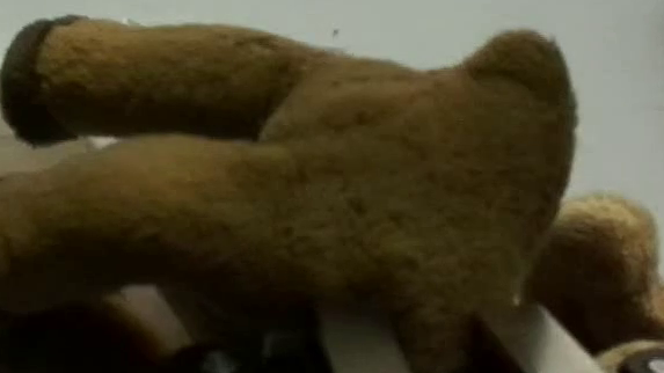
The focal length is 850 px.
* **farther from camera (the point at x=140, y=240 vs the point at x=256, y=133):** point at x=256, y=133
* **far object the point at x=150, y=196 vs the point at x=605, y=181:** point at x=605, y=181
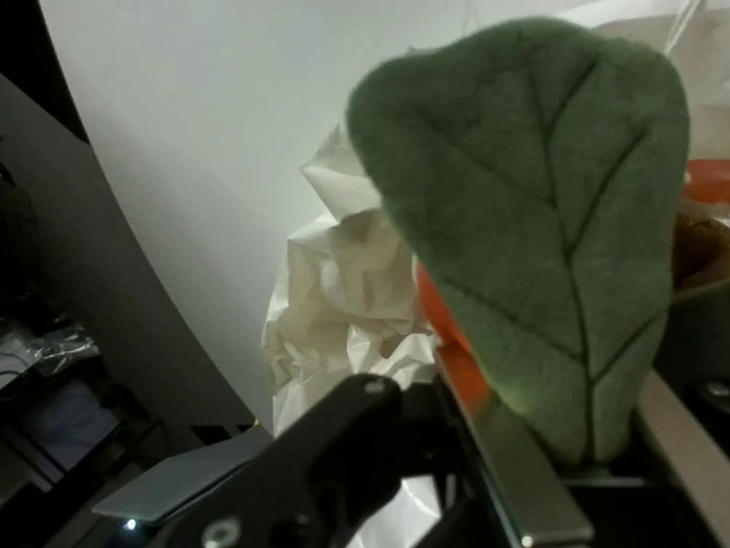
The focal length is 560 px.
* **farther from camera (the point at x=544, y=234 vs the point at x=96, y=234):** point at x=96, y=234
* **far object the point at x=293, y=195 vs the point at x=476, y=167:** point at x=293, y=195
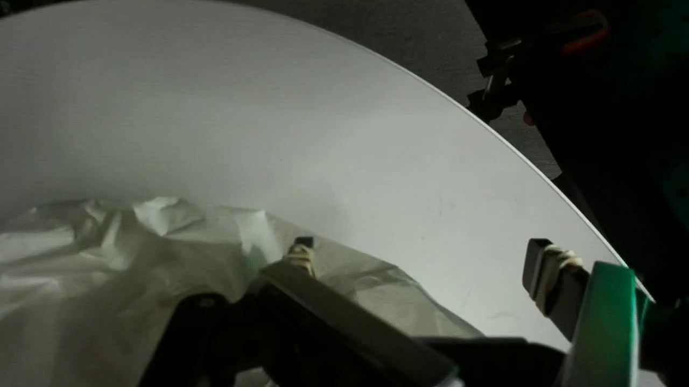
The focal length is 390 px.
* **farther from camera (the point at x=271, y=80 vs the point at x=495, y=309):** point at x=271, y=80
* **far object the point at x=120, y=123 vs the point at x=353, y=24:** point at x=353, y=24
